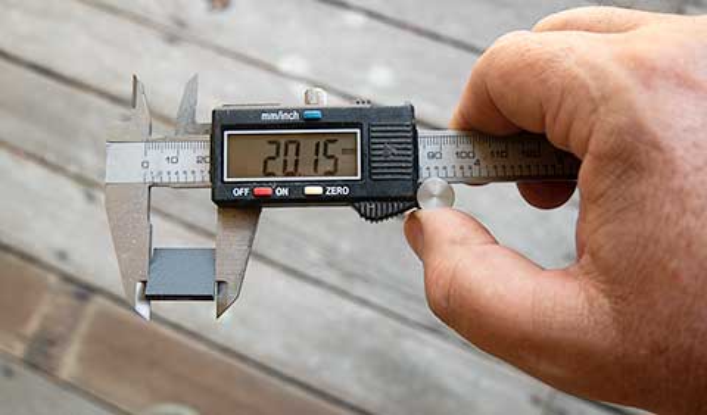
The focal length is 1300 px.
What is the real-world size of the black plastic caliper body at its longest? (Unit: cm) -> ~6.5 cm
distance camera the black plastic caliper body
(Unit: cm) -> ~41.1 cm
